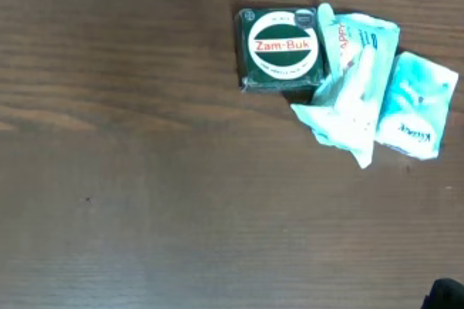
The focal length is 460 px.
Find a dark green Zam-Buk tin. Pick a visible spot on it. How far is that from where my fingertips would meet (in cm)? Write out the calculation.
Where the fingertips would meet: at (190, 307), depth ≈ 9.5 cm
Dark green Zam-Buk tin: at (282, 63), depth ≈ 36.0 cm
Forward = object depth - fingertip depth = 36.0 - 9.5 = 26.5 cm
Right of the fingertips ≈ 6.9 cm
Down from the fingertips ≈ -9.6 cm
Distance = sqrt(forward^2 + right^2 + down^2) = sqrt(26.5^2 + 6.9^2 + (-9.6)^2) = 29.0 cm
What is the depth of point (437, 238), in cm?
37.6
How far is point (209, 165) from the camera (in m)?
0.37
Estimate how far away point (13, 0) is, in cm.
37.3
